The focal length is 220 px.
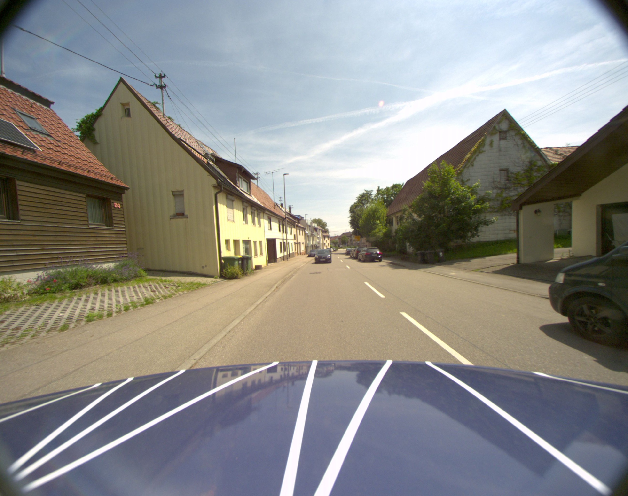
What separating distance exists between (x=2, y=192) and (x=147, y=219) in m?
4.86

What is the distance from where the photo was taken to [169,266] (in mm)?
10258

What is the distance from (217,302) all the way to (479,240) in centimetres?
1879

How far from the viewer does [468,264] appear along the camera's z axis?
13.4 meters

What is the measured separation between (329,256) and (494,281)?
50.6 feet

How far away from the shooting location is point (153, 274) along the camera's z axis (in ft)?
33.6

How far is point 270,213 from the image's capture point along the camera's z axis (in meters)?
19.7

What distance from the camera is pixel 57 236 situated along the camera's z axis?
6.31 m

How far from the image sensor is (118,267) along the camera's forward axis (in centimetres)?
790

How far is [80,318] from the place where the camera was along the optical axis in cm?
473

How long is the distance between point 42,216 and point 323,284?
909 cm

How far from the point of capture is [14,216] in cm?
541

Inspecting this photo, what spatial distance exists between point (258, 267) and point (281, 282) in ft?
17.7

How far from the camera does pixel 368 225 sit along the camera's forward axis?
31943 mm

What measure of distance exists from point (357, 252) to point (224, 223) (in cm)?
1931

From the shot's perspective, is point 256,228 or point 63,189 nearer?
point 63,189

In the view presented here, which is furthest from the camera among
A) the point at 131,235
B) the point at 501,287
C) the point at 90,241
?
the point at 131,235

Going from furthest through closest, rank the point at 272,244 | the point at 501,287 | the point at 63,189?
the point at 272,244
the point at 501,287
the point at 63,189

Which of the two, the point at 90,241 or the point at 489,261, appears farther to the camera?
the point at 489,261

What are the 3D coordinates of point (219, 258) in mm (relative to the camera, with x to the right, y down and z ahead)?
(-4466, 363, 10249)

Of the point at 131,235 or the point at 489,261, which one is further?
the point at 489,261

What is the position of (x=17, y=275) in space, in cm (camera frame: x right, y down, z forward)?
(-730, 62, 540)

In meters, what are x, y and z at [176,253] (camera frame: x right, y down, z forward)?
(-6.43, 0.13, 10.21)
